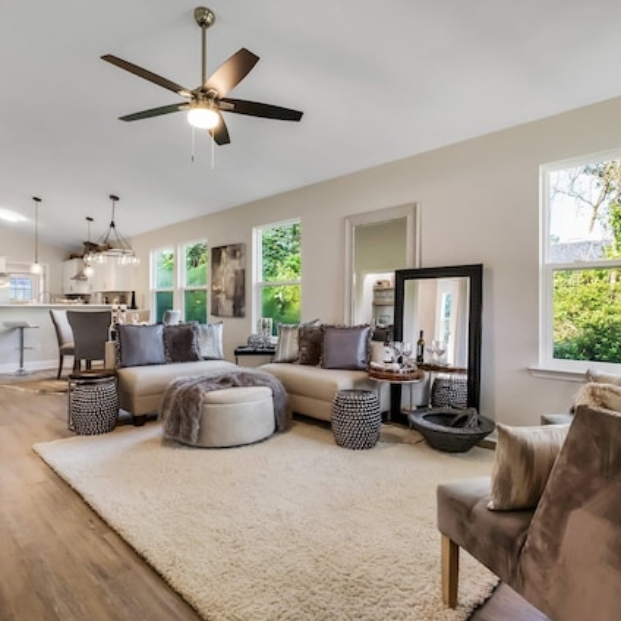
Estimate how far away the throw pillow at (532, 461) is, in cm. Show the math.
Edges: (527, 425), (527, 508)
Actual span: about 25.7 cm
Span in pixels = 508 - 425 = 83 px
Focal length: about 420 px
Distance = focal length * actual span / span in pixels = 420 * 25.7 / 83 = 130.0 cm
